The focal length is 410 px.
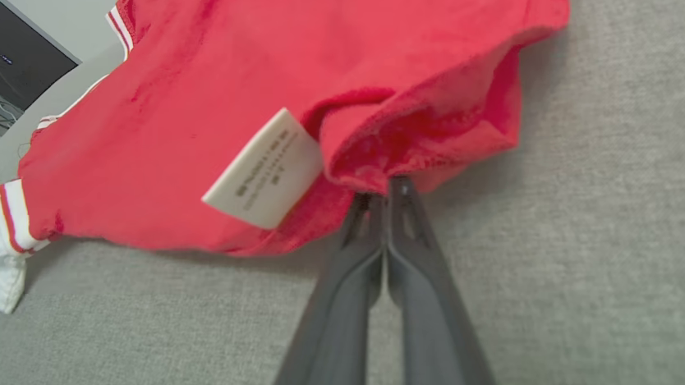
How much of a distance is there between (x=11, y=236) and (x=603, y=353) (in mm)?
286

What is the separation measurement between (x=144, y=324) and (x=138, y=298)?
1.6cm

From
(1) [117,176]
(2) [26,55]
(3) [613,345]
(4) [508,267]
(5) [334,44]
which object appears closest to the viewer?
(3) [613,345]

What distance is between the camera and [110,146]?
269mm

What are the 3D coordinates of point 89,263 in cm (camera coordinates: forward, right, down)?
(22.0, -12.8, 3.5)

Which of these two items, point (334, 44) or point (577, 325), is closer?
point (577, 325)

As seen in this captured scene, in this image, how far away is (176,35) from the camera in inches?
11.98

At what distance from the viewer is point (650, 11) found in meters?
0.123

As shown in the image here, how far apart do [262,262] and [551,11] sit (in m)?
0.143

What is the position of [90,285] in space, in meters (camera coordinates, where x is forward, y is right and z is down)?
(0.208, -0.120, 0.044)

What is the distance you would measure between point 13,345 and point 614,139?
0.920 ft

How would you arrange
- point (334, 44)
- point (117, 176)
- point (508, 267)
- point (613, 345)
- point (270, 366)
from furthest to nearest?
1. point (117, 176)
2. point (334, 44)
3. point (270, 366)
4. point (508, 267)
5. point (613, 345)

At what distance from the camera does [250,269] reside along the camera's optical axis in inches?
6.20

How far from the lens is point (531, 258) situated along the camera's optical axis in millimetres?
105

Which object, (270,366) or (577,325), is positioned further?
(270,366)

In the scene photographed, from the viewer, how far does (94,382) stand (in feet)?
0.555

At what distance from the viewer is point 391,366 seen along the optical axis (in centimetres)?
11.1

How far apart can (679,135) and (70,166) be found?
0.314 m

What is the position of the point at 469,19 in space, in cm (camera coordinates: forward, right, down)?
(15.4, 5.1, -7.1)

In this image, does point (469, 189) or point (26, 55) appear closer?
point (469, 189)

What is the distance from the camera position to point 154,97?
0.926ft

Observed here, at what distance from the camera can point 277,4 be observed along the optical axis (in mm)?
261
